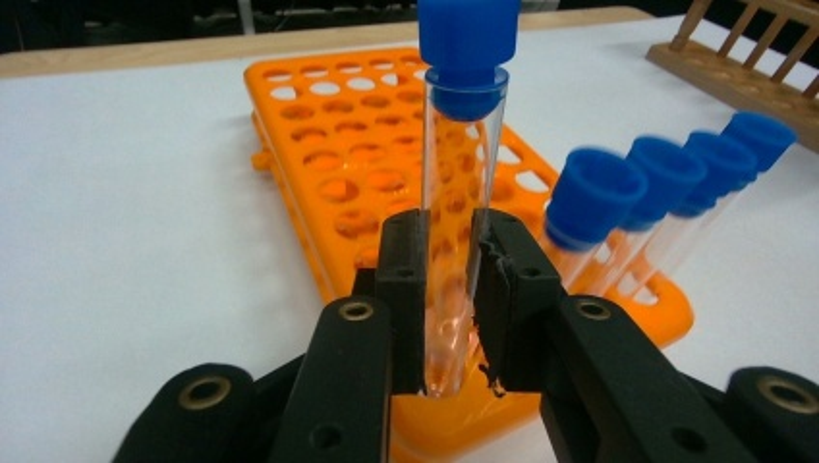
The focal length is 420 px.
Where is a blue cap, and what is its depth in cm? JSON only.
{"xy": [601, 186], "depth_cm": 8.7}
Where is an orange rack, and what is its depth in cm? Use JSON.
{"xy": [337, 101], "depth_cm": 23.8}
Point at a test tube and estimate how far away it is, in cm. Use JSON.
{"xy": [468, 43], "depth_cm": 5.9}
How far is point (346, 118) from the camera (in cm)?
22.5
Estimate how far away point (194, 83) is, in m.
0.33
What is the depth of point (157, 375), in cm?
16.8
